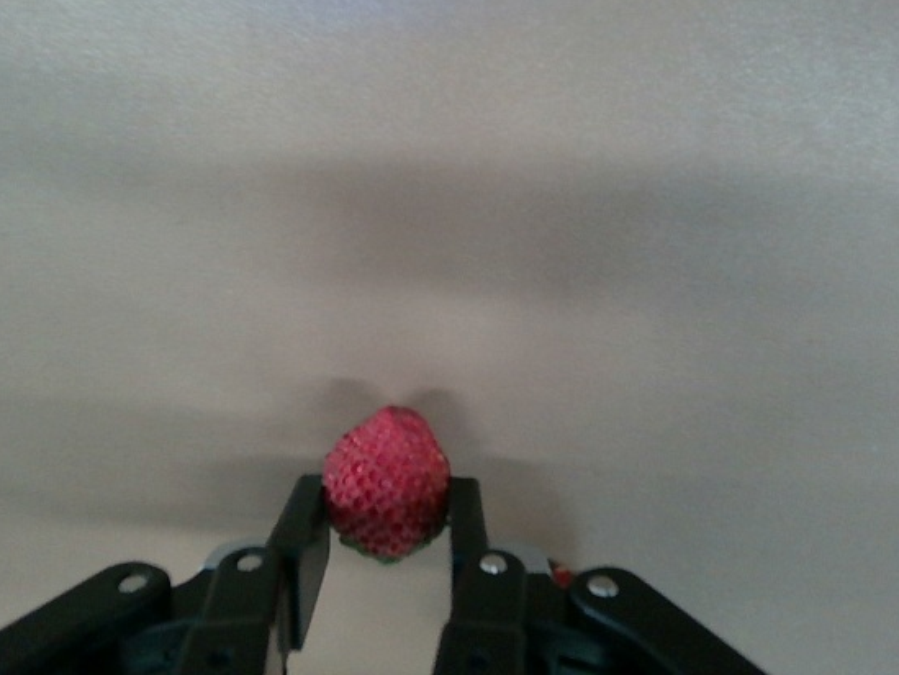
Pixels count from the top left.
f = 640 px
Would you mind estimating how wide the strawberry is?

Around 3.0 cm across.

